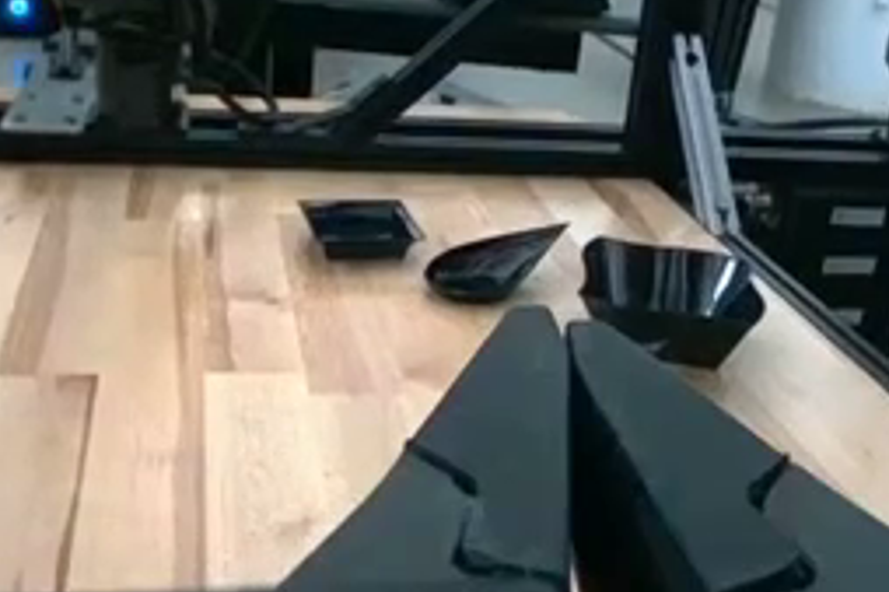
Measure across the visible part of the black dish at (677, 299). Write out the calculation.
True size ≈ 8.8 cm
Opposite edges: (583, 294), (760, 316)
Size in pixels = √((760 − 583)² + (316 − 294)²) = 178 px
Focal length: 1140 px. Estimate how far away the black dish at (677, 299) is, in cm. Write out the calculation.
Depth = focal length × true size ÷ size in pixels = 1140 × 8.8 ÷ 178 = 56.4 cm
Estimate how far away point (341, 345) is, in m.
0.539
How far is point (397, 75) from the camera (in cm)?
79.4
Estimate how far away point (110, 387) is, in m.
0.481
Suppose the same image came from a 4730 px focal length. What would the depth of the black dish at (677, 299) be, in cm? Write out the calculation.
Depth = focal length × true size ÷ size in pixels = 4730 × 8.8 ÷ 178 = 233.8 cm
